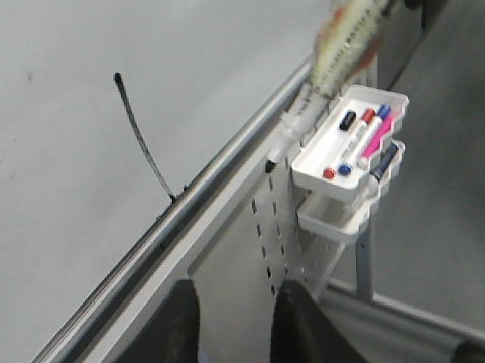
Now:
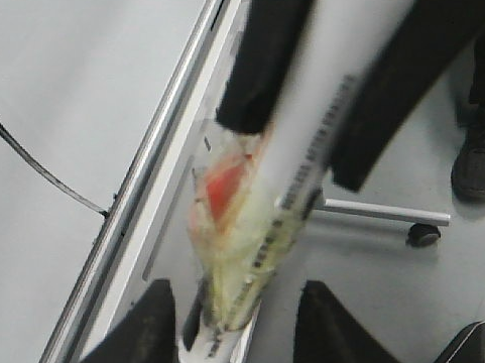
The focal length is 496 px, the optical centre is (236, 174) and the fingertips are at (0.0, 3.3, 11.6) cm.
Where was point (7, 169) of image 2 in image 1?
[117, 125]
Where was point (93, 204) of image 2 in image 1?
[166, 184]
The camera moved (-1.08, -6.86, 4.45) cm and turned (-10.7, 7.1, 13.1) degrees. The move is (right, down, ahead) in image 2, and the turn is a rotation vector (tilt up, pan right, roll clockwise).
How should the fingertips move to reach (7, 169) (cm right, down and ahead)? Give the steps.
Same point in image 1: (117, 125)
Lens distortion: small
With the camera's turn undone = (117, 125) rotated by (10.7, -7.1, -13.1) degrees = (25, 64)
Parallax in y = 64 - 169 = -105 px
Pixels from centre = 64 - 174 = -110 px
Depth = (focal length * move down - pixels from centre * move ahead) / parallax = (496 * (-6.86) - (-110) * 4.45) / (-105) = (-3402.56 - (-489.5)) / (-105) = -2913.06 / (-105) = 27.7 cm
Right of the camera = (x - centre x) * depth / focal length = (7 - 236) * 27.7 / 496 = -12.8 cm
Down from the camera = (y - centre y) * depth / focal length = (169 - 174) * 27.7 / 496 = -0.3 cm
Offset = (right, down, depth) - fingertips = (-12.8, -0.3, 27.7) - (0.0, 3.3, 11.6) = (-12.8, -3.6, 16.1) cm
If I closed now, would that point be between the fingertips? no
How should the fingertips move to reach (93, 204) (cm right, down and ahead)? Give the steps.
Same point in image 1: (166, 184)
Lens distortion: small
With the camera's turn undone = (166, 184) rotated by (10.7, -7.1, -13.1) degrees = (95, 114)
Parallax in y = 114 - 204 = -90 px
Pixels from centre = 114 - 174 = -60 px
Depth = (focal length * move down - pixels from centre * move ahead) / parallax = (496 * (-6.86) - (-60) * 4.45) / (-90) = (-3402.56 - (-267)) / (-90) = -3135.56 / (-90) = 34.8 cm
Right of the camera = (x - centre x) * depth / focal length = (93 - 236) * 34.8 / 496 = -10.0 cm
Down from the camera = (y - centre y) * depth / focal length = (204 - 174) * 34.8 / 496 = 2.1 cm
Offset = (right, down, depth) - fingertips = (-10.0, 2.1, 34.8) - (0.0, 3.3, 11.6) = (-10.0, -1.2, 23.2) cm
If I closed now, would that point be between the fingertips? no
